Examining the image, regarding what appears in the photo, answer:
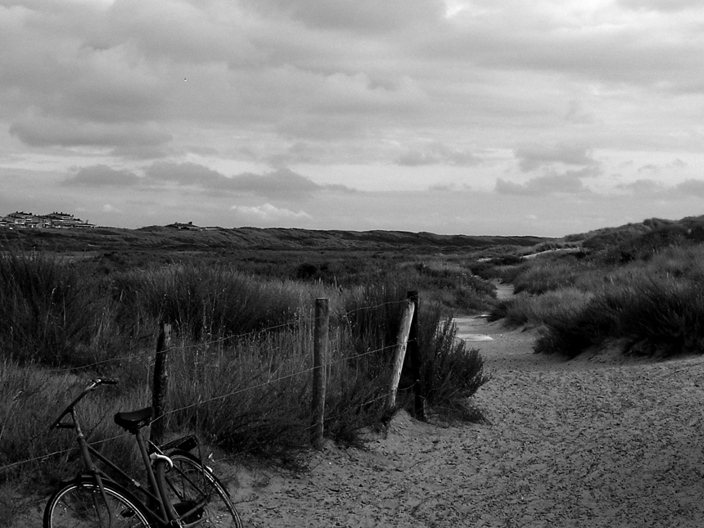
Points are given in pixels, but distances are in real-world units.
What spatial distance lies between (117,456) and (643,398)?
22.4 ft

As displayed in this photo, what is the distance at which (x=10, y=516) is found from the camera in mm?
5654

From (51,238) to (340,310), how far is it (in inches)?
2997

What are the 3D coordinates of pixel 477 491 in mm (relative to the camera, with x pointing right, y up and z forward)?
(1093, -1982, 7553)

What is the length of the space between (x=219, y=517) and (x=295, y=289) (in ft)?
27.1

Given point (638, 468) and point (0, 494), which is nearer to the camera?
point (0, 494)

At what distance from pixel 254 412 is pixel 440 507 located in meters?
1.78

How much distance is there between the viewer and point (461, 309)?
26.4 metres

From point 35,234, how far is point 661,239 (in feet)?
198

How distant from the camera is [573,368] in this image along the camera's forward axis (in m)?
14.0

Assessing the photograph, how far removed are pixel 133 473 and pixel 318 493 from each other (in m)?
1.62

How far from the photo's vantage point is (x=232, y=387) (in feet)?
25.4

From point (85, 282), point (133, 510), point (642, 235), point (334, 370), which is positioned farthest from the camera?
point (642, 235)

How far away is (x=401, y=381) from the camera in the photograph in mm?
9804

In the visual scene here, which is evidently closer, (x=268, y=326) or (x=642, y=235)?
(x=268, y=326)

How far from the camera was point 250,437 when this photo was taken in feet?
24.8

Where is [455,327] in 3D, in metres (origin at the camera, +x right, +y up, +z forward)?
(1.32, -0.80, 11.11)

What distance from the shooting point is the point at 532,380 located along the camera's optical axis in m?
12.9

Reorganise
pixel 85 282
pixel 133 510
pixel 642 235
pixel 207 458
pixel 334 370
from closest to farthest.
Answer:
pixel 133 510 → pixel 207 458 → pixel 334 370 → pixel 85 282 → pixel 642 235

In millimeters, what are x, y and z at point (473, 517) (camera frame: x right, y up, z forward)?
(961, -2009, 6863)

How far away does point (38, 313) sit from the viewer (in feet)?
32.1

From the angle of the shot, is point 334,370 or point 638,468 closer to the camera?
point 638,468

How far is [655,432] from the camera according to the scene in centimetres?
891
